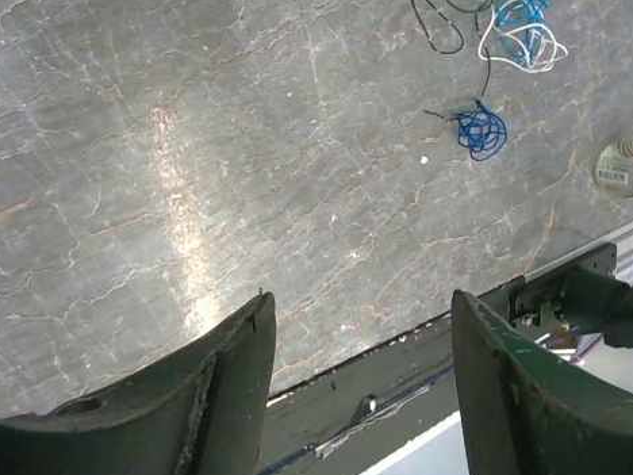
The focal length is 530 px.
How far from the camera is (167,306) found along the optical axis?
351 millimetres

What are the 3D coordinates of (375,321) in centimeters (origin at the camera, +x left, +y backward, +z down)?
(-5.1, -45.0, 7.1)

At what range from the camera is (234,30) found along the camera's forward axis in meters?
0.33

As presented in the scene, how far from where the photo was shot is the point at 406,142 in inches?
16.76

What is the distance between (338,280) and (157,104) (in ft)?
0.61

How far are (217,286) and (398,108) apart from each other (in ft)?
0.63

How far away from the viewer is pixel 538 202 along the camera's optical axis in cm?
53.8

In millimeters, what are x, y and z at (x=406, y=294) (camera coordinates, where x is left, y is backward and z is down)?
(-80, -464, 50)

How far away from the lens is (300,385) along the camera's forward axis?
423 mm

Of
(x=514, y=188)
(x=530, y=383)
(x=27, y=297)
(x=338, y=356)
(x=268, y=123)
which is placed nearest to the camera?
(x=530, y=383)

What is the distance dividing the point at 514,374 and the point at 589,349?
2.185 feet

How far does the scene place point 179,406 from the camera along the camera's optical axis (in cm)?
7.7

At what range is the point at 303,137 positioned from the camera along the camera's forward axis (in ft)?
1.23

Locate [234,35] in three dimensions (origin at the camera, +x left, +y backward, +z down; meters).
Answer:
(0.050, -0.334, -0.125)

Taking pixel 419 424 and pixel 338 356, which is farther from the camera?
pixel 419 424

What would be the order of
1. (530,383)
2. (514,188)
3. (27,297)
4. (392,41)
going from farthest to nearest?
1. (514,188)
2. (392,41)
3. (27,297)
4. (530,383)

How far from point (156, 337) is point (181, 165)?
11.1 cm

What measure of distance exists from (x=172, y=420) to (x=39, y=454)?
1.02 inches

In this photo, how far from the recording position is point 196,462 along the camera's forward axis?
82 millimetres

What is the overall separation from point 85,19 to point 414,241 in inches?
11.37

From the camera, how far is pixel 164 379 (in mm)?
90

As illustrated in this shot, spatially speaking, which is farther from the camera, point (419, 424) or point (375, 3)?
point (419, 424)
